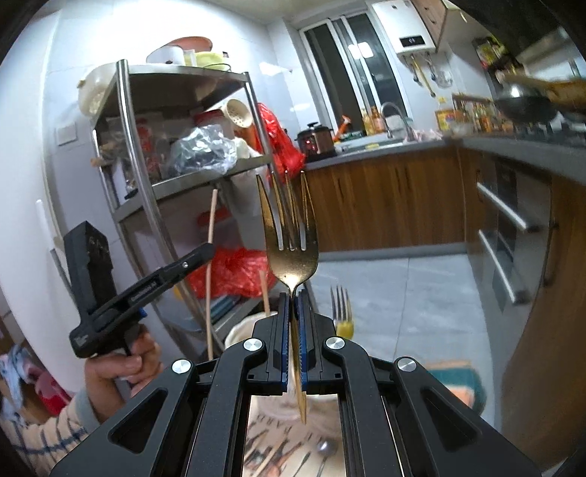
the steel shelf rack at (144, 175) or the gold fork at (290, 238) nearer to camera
The gold fork, it seems.
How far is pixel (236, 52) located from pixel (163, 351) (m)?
Approximately 1.911 metres.
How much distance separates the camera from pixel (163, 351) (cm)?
That's 77.2 centimetres.
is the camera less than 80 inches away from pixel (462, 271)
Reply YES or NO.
YES.
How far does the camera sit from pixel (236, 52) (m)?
Its depth is about 1.259 metres.
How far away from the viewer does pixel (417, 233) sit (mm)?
The depth is 1401 millimetres.
